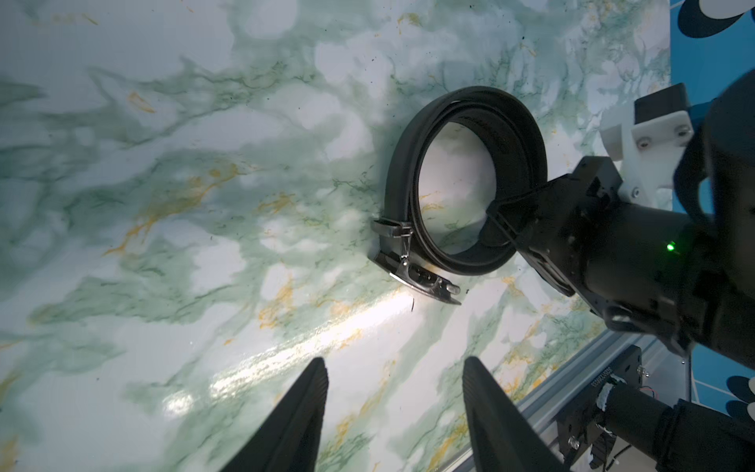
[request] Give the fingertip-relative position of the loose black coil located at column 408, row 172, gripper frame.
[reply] right 0.5 in, up 1.4 in, forward 4.4 in
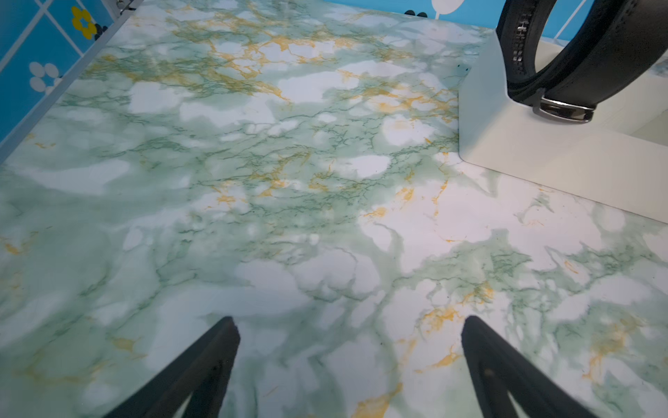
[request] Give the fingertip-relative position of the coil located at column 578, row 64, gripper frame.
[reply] right 5.9 in, up 3.6 in, forward 4.2 in
